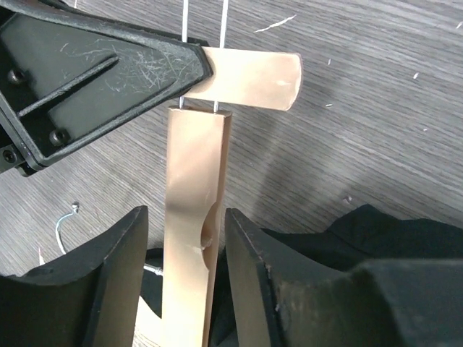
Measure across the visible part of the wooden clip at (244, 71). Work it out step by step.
Physical span ≈ 1.9 cm
Edge pixels: (241, 104), (246, 51)
Apparent span = √((246 − 241)² + (104 − 51)²) = 53 px
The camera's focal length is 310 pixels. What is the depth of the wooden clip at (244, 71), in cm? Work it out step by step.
Depth = focal length × physical span ÷ apparent span = 310 × 1.9 ÷ 53 = 11.1 cm
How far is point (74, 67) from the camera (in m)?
0.128
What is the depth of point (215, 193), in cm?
14.2
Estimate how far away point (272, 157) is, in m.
0.196
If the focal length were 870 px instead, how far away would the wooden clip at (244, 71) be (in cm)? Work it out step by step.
Depth = focal length × physical span ÷ apparent span = 870 × 1.9 ÷ 53 = 31.2 cm
